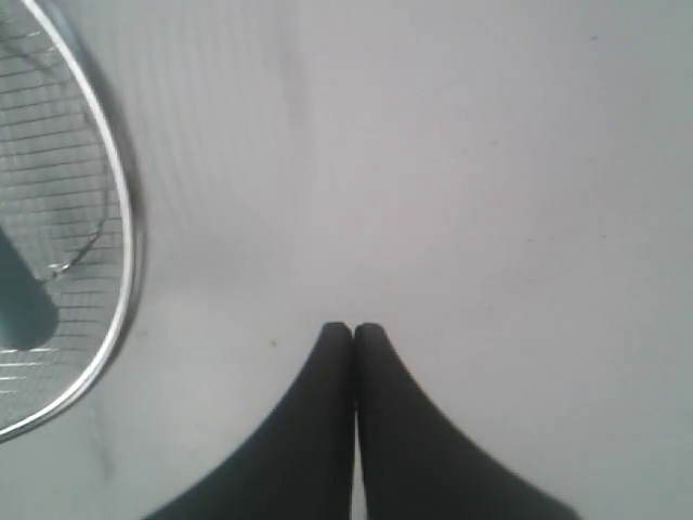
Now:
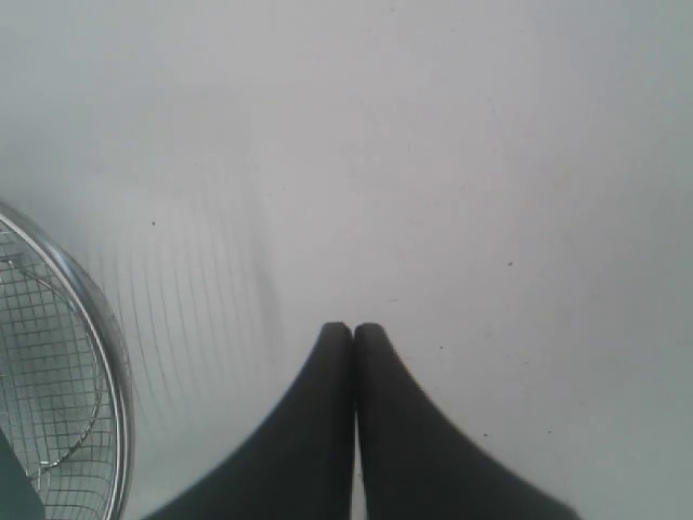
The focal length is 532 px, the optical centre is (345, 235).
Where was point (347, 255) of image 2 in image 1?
[388, 33]
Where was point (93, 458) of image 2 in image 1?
[104, 261]
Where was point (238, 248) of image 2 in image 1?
[256, 23]
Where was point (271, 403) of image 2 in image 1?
[295, 209]
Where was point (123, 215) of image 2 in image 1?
out of view
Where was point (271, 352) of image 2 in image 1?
[296, 152]
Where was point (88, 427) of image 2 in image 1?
[97, 229]
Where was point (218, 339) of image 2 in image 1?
[235, 136]
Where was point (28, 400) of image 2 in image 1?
[29, 199]
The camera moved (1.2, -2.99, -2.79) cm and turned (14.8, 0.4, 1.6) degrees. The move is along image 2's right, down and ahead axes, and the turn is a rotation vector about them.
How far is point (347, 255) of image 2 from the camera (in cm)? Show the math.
Match in image 1: (388, 33)
Lens distortion: small
Corrected for the turn = (388, 33) rotated by (-14.8, -0.4, -1.6) degrees = (378, 178)
Parallax in y = 178 - 255 = -77 px
Pixels from centre = 178 - 235 = -57 px
Depth = (focal length * move down - pixels from centre * move ahead) / parallax = (532 * (-2.99) - (-57) * (-2.79)) / (-77) = (-1590.68 - 159.03) / (-77) = -1749.71 / (-77) = 22.7 cm
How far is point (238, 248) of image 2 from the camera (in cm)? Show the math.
Match in image 1: (256, 23)
Lens distortion: small
Corrected for the turn = (256, 23) rotated by (-14.8, -0.4, -1.6) degrees = (254, 173)
Parallax in y = 173 - 248 = -75 px
Pixels from centre = 173 - 235 = -62 px
Depth = (focal length * move down - pixels from centre * move ahead) / parallax = (532 * (-2.99) - (-62) * (-2.79)) / (-75) = (-1590.68 - 172.98) / (-75) = -1763.66 / (-75) = 23.5 cm
